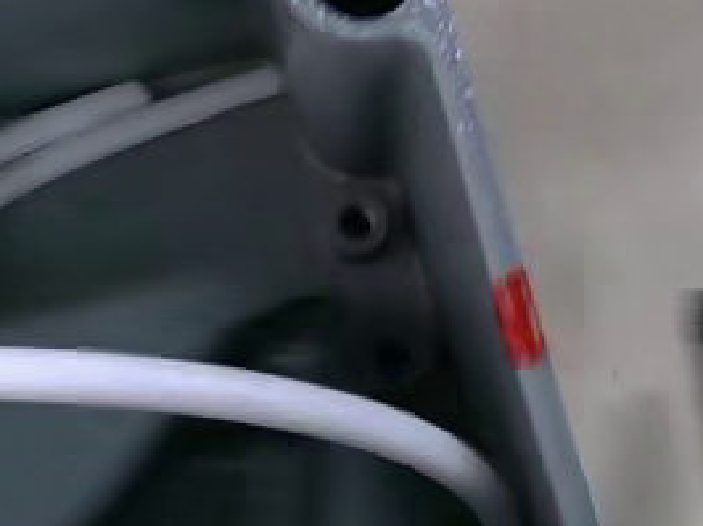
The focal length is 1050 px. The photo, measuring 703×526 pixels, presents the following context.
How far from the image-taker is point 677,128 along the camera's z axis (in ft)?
0.375

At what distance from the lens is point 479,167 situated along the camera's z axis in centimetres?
7.0

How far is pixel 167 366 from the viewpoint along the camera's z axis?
7.6 cm

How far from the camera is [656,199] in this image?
112 mm

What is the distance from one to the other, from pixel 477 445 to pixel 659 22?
5.6cm

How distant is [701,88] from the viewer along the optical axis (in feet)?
0.379

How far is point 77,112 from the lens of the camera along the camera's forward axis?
10.5 centimetres

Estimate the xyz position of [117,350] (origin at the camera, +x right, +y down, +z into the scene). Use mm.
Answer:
(-23, 9, 107)

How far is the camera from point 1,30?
0.280 ft

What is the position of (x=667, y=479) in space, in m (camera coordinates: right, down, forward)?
(0.032, 0.022, 0.104)

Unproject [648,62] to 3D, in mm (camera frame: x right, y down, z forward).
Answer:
(34, -23, 116)

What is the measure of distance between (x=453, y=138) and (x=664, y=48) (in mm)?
58

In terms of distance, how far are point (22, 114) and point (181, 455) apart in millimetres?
45

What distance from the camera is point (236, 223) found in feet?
0.351

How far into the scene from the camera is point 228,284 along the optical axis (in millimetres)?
106
